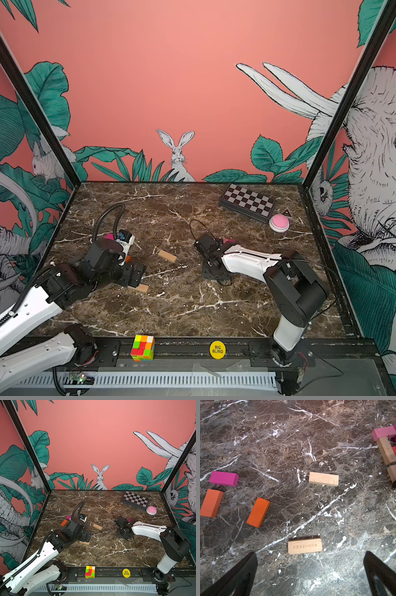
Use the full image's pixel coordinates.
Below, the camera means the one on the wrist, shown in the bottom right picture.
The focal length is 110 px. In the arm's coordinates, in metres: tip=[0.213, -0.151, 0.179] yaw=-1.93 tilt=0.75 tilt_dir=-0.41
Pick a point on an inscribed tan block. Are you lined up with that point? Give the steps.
Inscribed tan block: pixel (304, 546)
Where the gripper would land, going straight down: (306, 540)
Offset right in the picture ≈ -0.003 m
Offset up in the picture ≈ -0.012 m
Picture right, in the arm's axes = (cos(yaw), sin(yaw)) = (cos(-1.93), sin(-1.93)) = (-0.352, -0.936)
Picture up, in the arm's axes = (-sin(yaw), cos(yaw)) = (0.936, -0.352)
Move = offset right × picture right + offset up × picture up = -0.003 × (-0.352, -0.936) + (-0.012) × (0.936, -0.352) = (-0.010, 0.007) m
Goal = tip + move = (0.213, -0.151) + (-0.010, 0.007) = (0.203, -0.144) m
Length of the move = √((-0.010)² + 0.007²) = 0.012 m
Lined up (within 0.02 m)? 0.012 < 0.02, so yes
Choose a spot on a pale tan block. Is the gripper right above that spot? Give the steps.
Pale tan block: pixel (323, 479)
Where the gripper would land, going straight down: (306, 540)
Offset right in the picture ≈ 0.043 m
Offset up in the picture ≈ 0.136 m
Picture right, in the arm's axes = (cos(yaw), sin(yaw)) = (cos(-1.93), sin(-1.93)) = (-0.352, -0.936)
Picture up, in the arm's axes = (-sin(yaw), cos(yaw)) = (0.936, -0.352)
Move = offset right × picture right + offset up × picture up = 0.043 × (-0.352, -0.936) + 0.136 × (0.936, -0.352) = (0.112, -0.088) m
Goal = tip + move = (0.213, -0.151) + (0.112, -0.088) = (0.325, -0.239) m
Length of the move = √(0.112² + (-0.088)²) = 0.142 m
Lined up (within 0.02 m)? 0.142 ≥ 0.02, so no
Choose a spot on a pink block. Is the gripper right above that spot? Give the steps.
Pink block: pixel (383, 433)
Where the gripper would land, going straight down: (306, 540)
Offset right in the picture ≈ 0.219 m
Offset up in the picture ≈ 0.269 m
Picture right, in the arm's axes = (cos(yaw), sin(yaw)) = (cos(-1.93), sin(-1.93)) = (-0.352, -0.936)
Picture up, in the arm's axes = (-sin(yaw), cos(yaw)) = (0.936, -0.352)
Move = offset right × picture right + offset up × picture up = 0.219 × (-0.352, -0.936) + 0.269 × (0.936, -0.352) = (0.175, -0.300) m
Goal = tip + move = (0.213, -0.151) + (0.175, -0.300) = (0.388, -0.451) m
Length of the move = √(0.175² + (-0.300)²) = 0.347 m
Lined up (within 0.02 m)? 0.347 ≥ 0.02, so no
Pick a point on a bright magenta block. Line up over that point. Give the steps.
Bright magenta block: pixel (224, 478)
Where the gripper would land, going straight down: (306, 540)
Offset right in the picture ≈ -0.204 m
Offset up in the picture ≈ 0.134 m
Picture right, in the arm's axes = (cos(yaw), sin(yaw)) = (cos(-1.93), sin(-1.93)) = (-0.352, -0.936)
Picture up, in the arm's axes = (-sin(yaw), cos(yaw)) = (0.936, -0.352)
Move = offset right × picture right + offset up × picture up = -0.204 × (-0.352, -0.936) + 0.134 × (0.936, -0.352) = (0.197, 0.144) m
Goal = tip + move = (0.213, -0.151) + (0.197, 0.144) = (0.410, -0.007) m
Length of the move = √(0.197² + 0.144²) = 0.244 m
Already lined up (within 0.02 m)? 0.244 ≥ 0.02, so no
